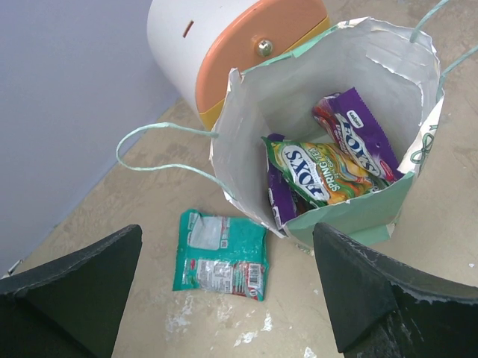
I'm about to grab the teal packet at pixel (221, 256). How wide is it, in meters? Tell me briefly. Measured across, the teal packet at pixel (221, 256) comes to 0.151m.
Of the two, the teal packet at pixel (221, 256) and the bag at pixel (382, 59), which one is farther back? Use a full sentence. Ranking the teal packet at pixel (221, 256) and the bag at pixel (382, 59) by depth, the farther comes out as the teal packet.
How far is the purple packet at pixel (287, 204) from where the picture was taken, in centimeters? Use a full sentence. The distance between the lens and the purple packet at pixel (287, 204) is 35.8cm.
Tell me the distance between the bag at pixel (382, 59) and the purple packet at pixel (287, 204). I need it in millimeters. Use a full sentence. distance from the bag at pixel (382, 59) to the purple packet at pixel (287, 204) is roughly 188mm
